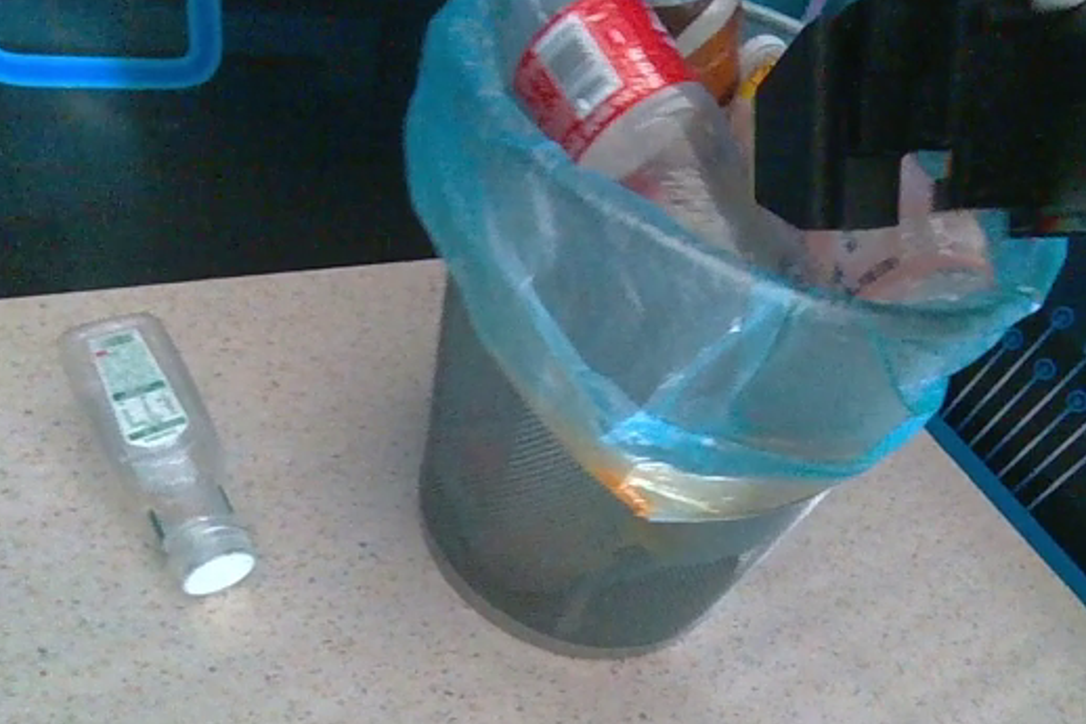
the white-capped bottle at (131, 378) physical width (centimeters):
5.3
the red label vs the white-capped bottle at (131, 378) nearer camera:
red label
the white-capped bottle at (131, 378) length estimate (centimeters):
16.3
